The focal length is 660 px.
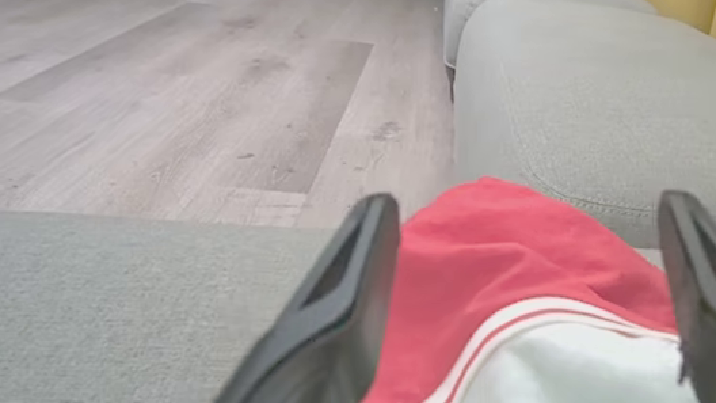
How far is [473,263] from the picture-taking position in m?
0.243

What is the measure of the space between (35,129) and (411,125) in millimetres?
760

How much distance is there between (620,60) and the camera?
898 mm

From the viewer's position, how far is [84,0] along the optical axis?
2446mm

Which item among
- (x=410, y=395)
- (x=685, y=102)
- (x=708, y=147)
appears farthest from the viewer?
(x=685, y=102)

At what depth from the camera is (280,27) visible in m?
2.389

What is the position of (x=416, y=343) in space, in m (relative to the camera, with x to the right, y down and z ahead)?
(0.022, 0.053, 0.252)

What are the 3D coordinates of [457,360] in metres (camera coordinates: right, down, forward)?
(0.033, 0.053, 0.224)

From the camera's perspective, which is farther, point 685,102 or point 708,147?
point 685,102

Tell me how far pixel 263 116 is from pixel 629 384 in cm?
149.3

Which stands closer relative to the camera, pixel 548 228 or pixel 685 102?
pixel 548 228

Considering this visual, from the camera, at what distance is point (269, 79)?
6.126ft

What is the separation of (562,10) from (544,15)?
9.2 cm

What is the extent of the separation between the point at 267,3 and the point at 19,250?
8.205 ft

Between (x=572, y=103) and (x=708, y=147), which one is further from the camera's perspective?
(x=572, y=103)

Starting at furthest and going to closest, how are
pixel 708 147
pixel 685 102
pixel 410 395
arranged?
pixel 685 102
pixel 708 147
pixel 410 395

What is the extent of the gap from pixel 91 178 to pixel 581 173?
3.077ft

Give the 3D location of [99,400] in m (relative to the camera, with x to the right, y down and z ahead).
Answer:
(-0.093, 0.074, 0.278)

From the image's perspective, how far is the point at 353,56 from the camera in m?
2.154

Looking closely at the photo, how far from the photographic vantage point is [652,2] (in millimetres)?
1802

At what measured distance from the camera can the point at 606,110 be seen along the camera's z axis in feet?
2.301

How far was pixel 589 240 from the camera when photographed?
10.12 inches

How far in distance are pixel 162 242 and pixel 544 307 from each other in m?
0.254
